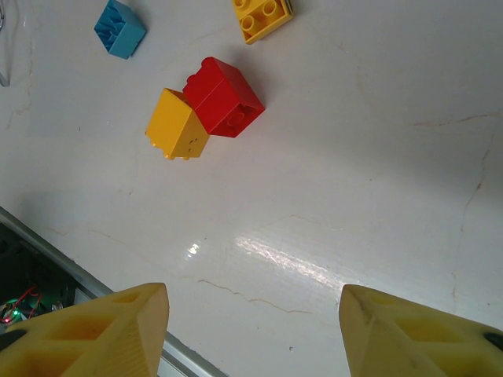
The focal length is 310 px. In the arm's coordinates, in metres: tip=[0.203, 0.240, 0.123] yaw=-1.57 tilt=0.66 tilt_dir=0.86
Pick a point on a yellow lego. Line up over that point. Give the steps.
Yellow lego: pixel (177, 125)
Spot straight below the gripper: (344, 235)
Gap right in the picture ≈ -0.107 m
Gap up in the picture ≈ 0.070 m
Picture right, in the arm's axes = (cos(yaw), sin(yaw)) = (cos(-1.57), sin(-1.57)) = (0.001, -1.000)
Picture up, in the arm's axes = (-sin(yaw), cos(yaw)) = (1.000, 0.001)
Move = gap right × picture right + gap up × picture up = -0.107 × (0.001, -1.000) + 0.070 × (1.000, 0.001) = (0.070, 0.107) m
New position = tip + move = (0.203, 0.240) + (0.070, 0.107) = (0.273, 0.347) m
Distance to move = √(0.070² + 0.107²) = 0.128 m
Lined up before the move (within 0.02 m)? 0.128 ≥ 0.02, so no
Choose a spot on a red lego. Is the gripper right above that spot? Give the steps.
Red lego: pixel (224, 96)
Spot straight below the gripper: (344, 235)
Gap right in the picture ≈ -0.067 m
Gap up in the picture ≈ 0.085 m
Picture right, in the arm's axes = (cos(yaw), sin(yaw)) = (cos(-1.57), sin(-1.57)) = (0.001, -1.000)
Picture up, in the arm's axes = (-sin(yaw), cos(yaw)) = (1.000, 0.001)
Move = gap right × picture right + gap up × picture up = -0.067 × (0.001, -1.000) + 0.085 × (1.000, 0.001) = (0.085, 0.067) m
New position = tip + move = (0.203, 0.240) + (0.085, 0.067) = (0.288, 0.307) m
Distance to move = √(0.085² + 0.067²) = 0.108 m
Lined up (within 0.02 m)? 0.108 ≥ 0.02, so no
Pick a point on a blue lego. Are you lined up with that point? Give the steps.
Blue lego: pixel (120, 29)
Spot straight below the gripper: (344, 235)
Gap right in the picture ≈ -0.189 m
Gap up in the picture ≈ 0.160 m
Picture right, in the arm's axes = (cos(yaw), sin(yaw)) = (cos(-1.57), sin(-1.57)) = (0.001, -1.000)
Picture up, in the arm's axes = (-sin(yaw), cos(yaw)) = (1.000, 0.001)
Move = gap right × picture right + gap up × picture up = -0.189 × (0.001, -1.000) + 0.160 × (1.000, 0.001) = (0.160, 0.189) m
New position = tip + move = (0.203, 0.240) + (0.160, 0.189) = (0.363, 0.429) m
Distance to move = √(0.160² + 0.189²) = 0.248 m
Lined up (within 0.02 m)? 0.248 ≥ 0.02, so no
